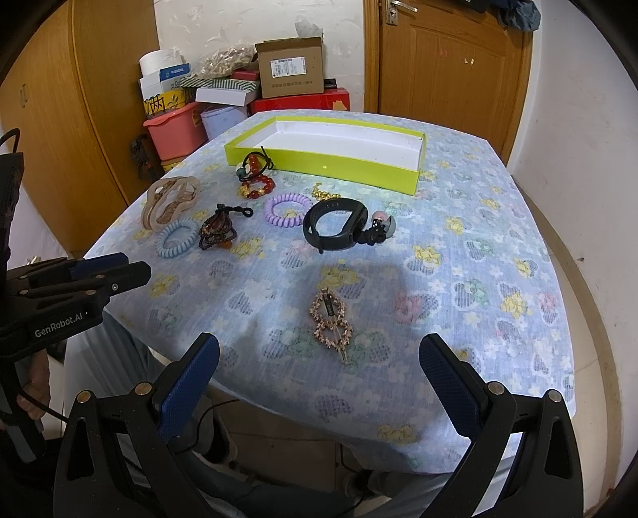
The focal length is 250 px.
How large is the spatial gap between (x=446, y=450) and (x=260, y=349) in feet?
0.465

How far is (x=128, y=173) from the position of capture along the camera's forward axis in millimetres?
681

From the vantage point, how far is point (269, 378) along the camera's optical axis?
14.3cm

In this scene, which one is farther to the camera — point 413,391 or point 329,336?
point 329,336

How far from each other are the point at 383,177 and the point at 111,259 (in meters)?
0.294

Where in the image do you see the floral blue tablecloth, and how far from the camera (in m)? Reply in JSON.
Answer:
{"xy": [471, 255], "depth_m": 0.203}

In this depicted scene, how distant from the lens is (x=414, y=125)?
443 millimetres

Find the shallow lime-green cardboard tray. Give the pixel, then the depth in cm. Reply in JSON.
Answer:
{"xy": [325, 162], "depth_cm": 27.9}

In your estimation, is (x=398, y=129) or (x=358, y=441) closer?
(x=358, y=441)

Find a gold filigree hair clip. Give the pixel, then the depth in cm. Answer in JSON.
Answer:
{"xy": [331, 316], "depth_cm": 17.1}

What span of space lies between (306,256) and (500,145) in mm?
1466

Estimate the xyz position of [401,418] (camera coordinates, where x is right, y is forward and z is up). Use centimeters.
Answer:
(5.1, 12.2, -9.1)

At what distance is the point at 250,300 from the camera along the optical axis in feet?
0.604

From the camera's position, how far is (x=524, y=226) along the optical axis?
8.98 inches

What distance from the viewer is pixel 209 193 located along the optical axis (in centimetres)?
29.3

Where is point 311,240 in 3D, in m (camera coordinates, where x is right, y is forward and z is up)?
(-0.006, 0.214, 0.024)

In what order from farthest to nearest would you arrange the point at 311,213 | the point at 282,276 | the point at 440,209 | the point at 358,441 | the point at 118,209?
the point at 118,209, the point at 440,209, the point at 311,213, the point at 282,276, the point at 358,441

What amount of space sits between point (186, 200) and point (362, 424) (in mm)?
304

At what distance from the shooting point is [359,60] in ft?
2.542

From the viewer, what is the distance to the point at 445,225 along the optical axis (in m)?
0.229
